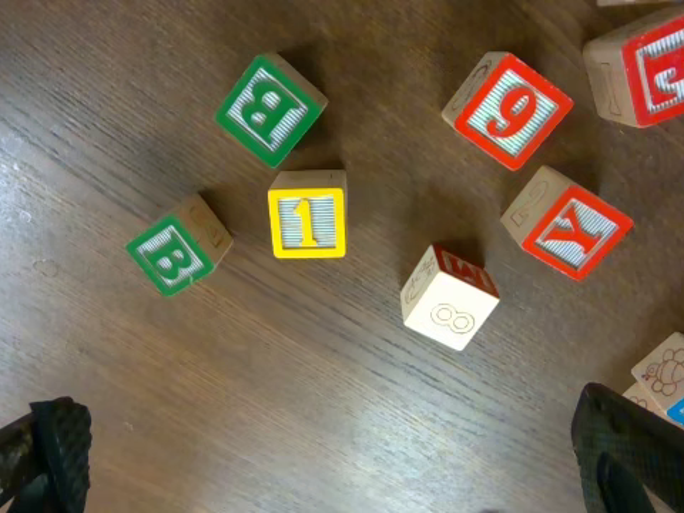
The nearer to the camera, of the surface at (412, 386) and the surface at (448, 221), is the surface at (448, 221).
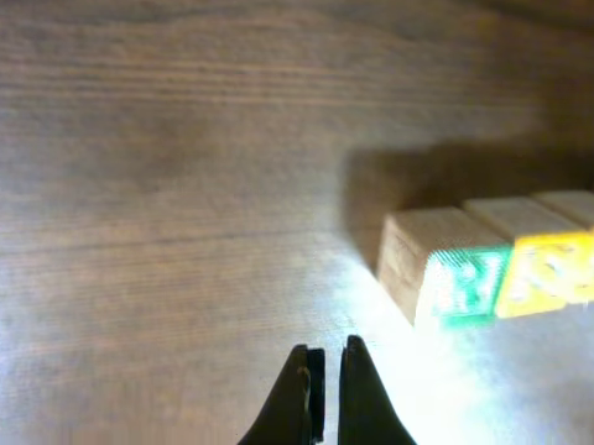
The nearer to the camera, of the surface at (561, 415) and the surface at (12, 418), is the surface at (12, 418).
